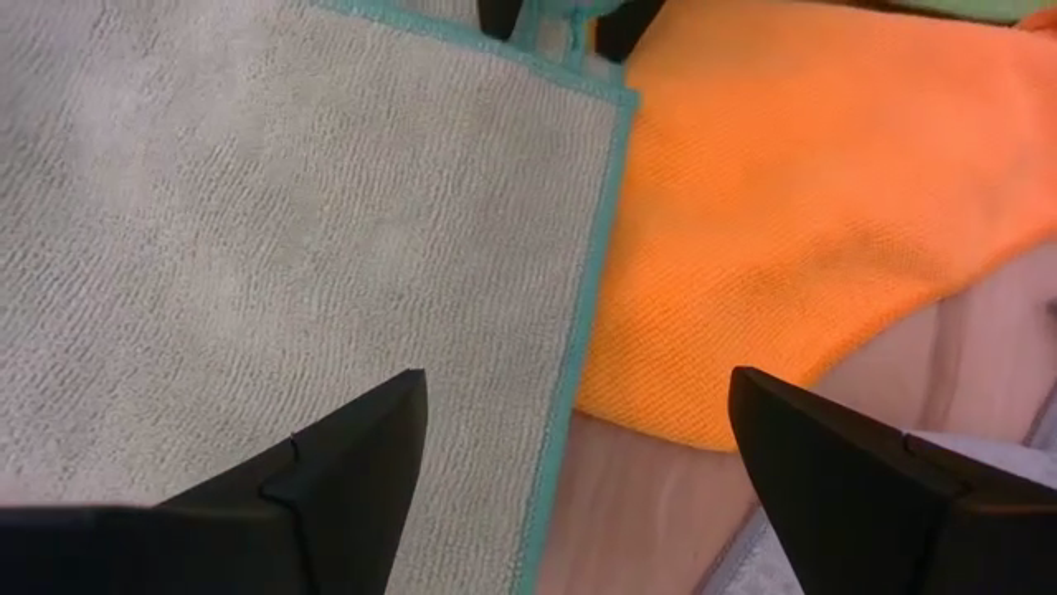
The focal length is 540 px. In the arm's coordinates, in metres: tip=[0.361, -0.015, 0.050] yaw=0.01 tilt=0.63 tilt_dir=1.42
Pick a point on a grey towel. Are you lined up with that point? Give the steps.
Grey towel: at (306, 180)
Going straight down, the gripper lands at: (548, 413)
Gap right in the picture ≈ -0.078 m
Gap up in the picture ≈ 0.074 m
Picture right, in the arm's axes = (cos(yaw), sin(yaw)) = (cos(0.01), sin(0.01)) = (1.000, 0.010)
Picture up, in the arm's axes = (-sin(yaw), cos(yaw)) = (-0.010, 1.000)
Move = gap right * picture right + gap up * picture up = -0.078 * (1.000, 0.010) + 0.074 * (-0.010, 1.000) = (-0.079, 0.073) m
New position = tip + move = (0.361, -0.015) + (-0.079, 0.073) = (0.282, 0.058) m
Length of the move = sqrt((-0.079)^2 + 0.073^2) = 0.108 m
Lined up (within 0.02 m)? 0.108 >= 0.02, so no
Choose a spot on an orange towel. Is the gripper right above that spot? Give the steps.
Orange towel: at (843, 174)
Going straight down, the gripper lands at: (548, 413)
Gap right in the picture ≈ 0.095 m
Gap up in the picture ≈ 0.074 m
Picture right, in the arm's axes = (cos(yaw), sin(yaw)) = (cos(0.01), sin(0.01)) = (1.000, 0.010)
Picture up, in the arm's axes = (-sin(yaw), cos(yaw)) = (-0.010, 1.000)
Move = gap right * picture right + gap up * picture up = 0.095 * (1.000, 0.010) + 0.074 * (-0.010, 1.000) = (0.094, 0.075) m
New position = tip + move = (0.361, -0.015) + (0.094, 0.075) = (0.455, 0.060) m
Length of the move = sqrt(0.094^2 + 0.075^2) = 0.120 m
Lined up (within 0.02 m)? 0.120 >= 0.02, so no
